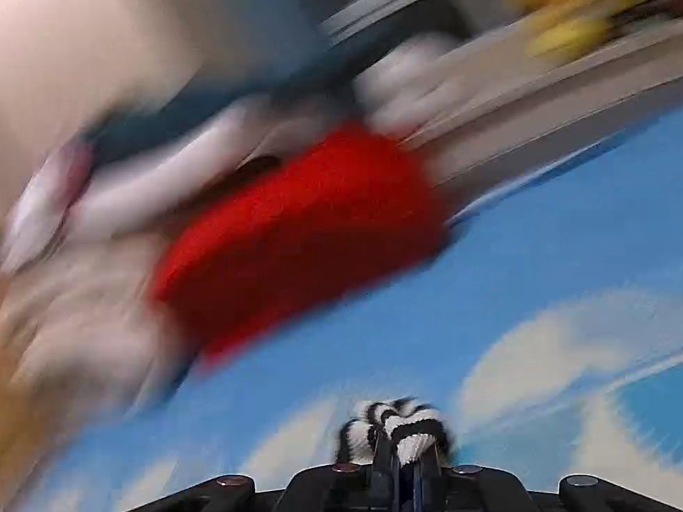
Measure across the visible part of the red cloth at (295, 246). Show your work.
Actual size ≈ 24.6 cm
Edges: (260, 180), (324, 301)
Apparent size = √((324 - 260)² + (301 - 180)²) = 137 px
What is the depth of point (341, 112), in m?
0.961
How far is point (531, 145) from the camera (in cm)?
111.8
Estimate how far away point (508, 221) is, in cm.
81.7
